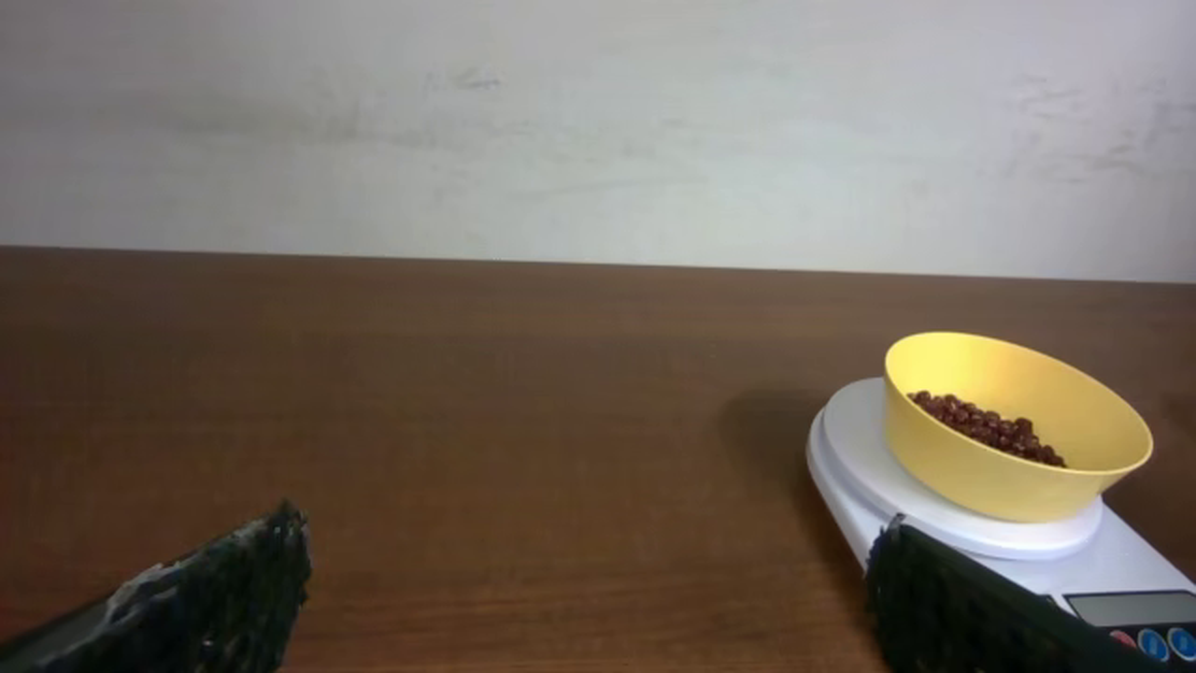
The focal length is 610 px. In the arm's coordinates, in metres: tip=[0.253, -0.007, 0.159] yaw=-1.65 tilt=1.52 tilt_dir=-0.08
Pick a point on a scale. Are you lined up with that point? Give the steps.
Scale: pixel (1081, 561)
Where the gripper would land if it went straight down: below the image
Gap right in the image ≈ 0.246 m
Gap up in the image ≈ 0.138 m
Image right, in the arm's axes = (cos(yaw), sin(yaw)) = (cos(-1.65), sin(-1.65)) = (-0.079, -0.997)
Image up, in the arm's axes = (-sin(yaw), cos(yaw)) = (0.997, -0.079)
Move = gap right × image right + gap up × image up = 0.246 × (-0.079, -0.997) + 0.138 × (0.997, -0.079) = (0.118, -0.256) m
Goal = tip + move = (0.253, -0.007) + (0.118, -0.256) = (0.371, -0.263) m
Distance to move = √(0.118² + (-0.256)²) = 0.282 m
Lined up (within 0.02 m)? 0.282 ≥ 0.02, so no
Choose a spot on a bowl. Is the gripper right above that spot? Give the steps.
Bowl: pixel (1019, 384)
Where the gripper would land if it went straight down: below the image
Gap right in the image ≈ 0.247 m
Gap up in the image ≈ 0.223 m
Image right, in the arm's axes = (cos(yaw), sin(yaw)) = (cos(-1.65), sin(-1.65)) = (-0.079, -0.997)
Image up, in the arm's axes = (-sin(yaw), cos(yaw)) = (0.997, -0.079)
Move = gap right × image right + gap up × image up = 0.247 × (-0.079, -0.997) + 0.223 × (0.997, -0.079) = (0.203, -0.264) m
Goal = tip + move = (0.253, -0.007) + (0.203, -0.264) = (0.456, -0.271) m
Distance to move = √(0.203² + (-0.264)²) = 0.333 m
Lined up (within 0.02 m)? 0.333 ≥ 0.02, so no
